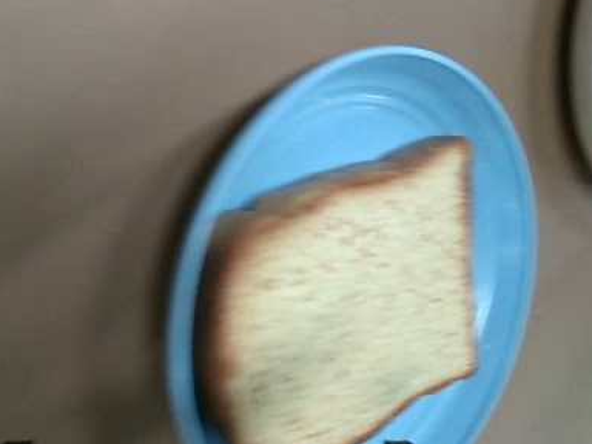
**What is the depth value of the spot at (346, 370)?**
22.9 cm

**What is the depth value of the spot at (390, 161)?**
24.5 cm

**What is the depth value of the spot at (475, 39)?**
29.5 cm

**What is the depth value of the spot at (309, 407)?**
22.1 cm

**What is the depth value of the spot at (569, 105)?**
36.0 cm

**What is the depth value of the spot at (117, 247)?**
19.2 cm

